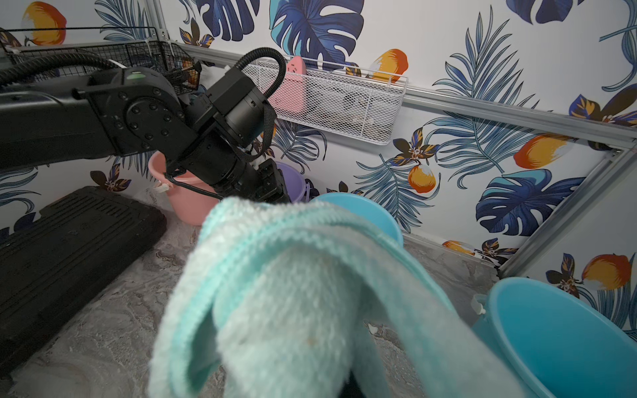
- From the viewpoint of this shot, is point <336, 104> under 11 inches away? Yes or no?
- No
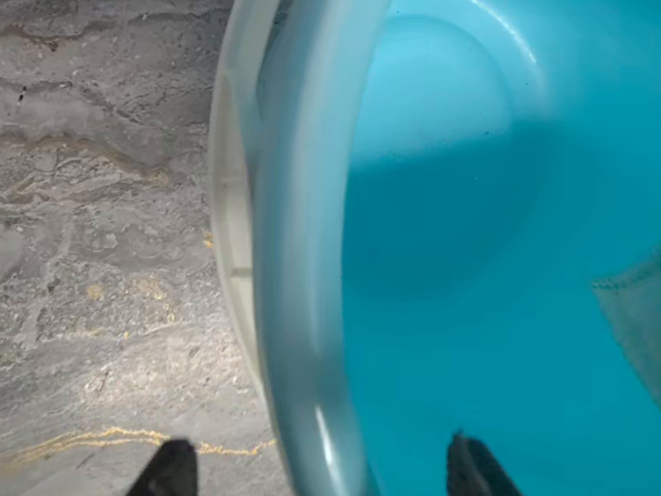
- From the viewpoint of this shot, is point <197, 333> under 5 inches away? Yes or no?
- No
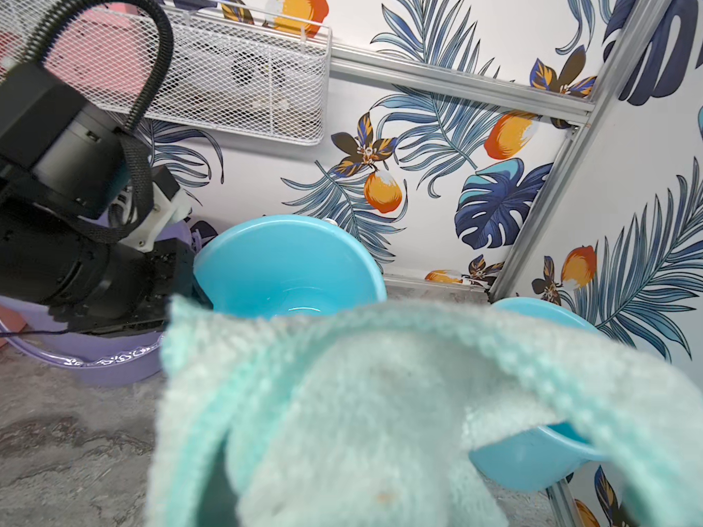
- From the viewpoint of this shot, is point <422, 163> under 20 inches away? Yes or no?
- No
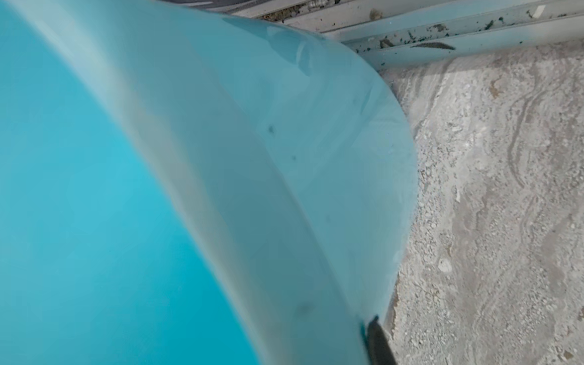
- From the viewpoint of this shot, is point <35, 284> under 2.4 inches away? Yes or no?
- No
